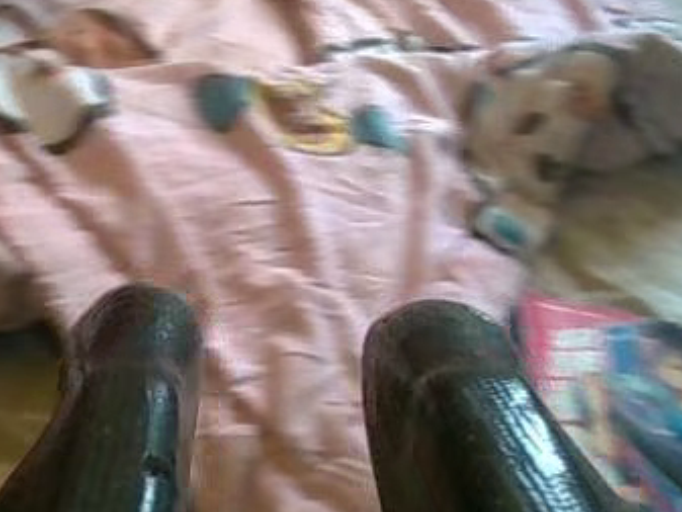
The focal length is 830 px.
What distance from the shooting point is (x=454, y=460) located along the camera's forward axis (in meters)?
0.070

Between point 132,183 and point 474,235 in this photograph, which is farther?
point 474,235

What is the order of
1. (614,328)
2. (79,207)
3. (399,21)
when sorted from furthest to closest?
1. (399,21)
2. (614,328)
3. (79,207)

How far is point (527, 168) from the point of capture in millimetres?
580

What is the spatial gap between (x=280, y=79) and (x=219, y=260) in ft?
0.563

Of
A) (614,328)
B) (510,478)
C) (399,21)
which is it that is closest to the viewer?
(510,478)

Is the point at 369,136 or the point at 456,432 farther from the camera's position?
the point at 369,136

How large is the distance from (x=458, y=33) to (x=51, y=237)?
0.537m

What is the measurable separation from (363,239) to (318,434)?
144 mm

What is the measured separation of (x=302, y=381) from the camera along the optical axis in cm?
38.5

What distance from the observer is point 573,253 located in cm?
58.5

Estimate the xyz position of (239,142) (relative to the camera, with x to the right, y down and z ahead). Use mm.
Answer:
(-62, -68, 498)

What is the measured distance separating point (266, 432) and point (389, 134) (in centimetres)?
26.0

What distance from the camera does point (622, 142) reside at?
0.679 metres

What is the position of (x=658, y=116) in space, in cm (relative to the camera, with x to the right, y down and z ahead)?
(24.2, -10.7, 67.6)

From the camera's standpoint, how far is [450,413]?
0.074m

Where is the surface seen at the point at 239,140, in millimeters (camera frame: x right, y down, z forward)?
(-62, -70, 499)

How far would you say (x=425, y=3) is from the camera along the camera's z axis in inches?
33.78

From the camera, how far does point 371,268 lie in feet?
1.522

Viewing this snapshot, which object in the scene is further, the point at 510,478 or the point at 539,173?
the point at 539,173

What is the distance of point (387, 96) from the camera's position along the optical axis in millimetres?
595

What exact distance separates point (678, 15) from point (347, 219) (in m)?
0.784

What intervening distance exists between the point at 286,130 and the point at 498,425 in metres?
0.463
